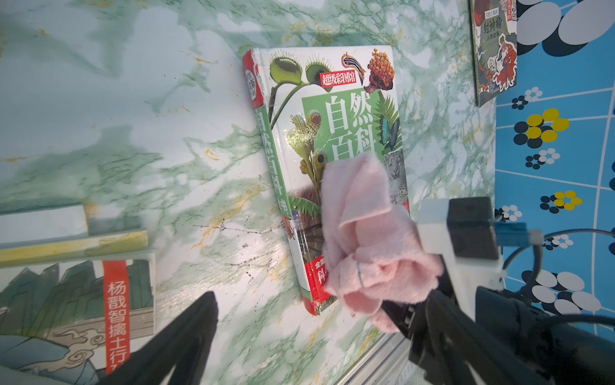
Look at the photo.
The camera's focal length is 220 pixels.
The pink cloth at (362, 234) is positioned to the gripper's right.
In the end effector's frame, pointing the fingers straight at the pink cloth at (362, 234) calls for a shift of 0.039 m right and 0.036 m down.
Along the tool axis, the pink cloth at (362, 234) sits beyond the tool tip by 0.087 m.
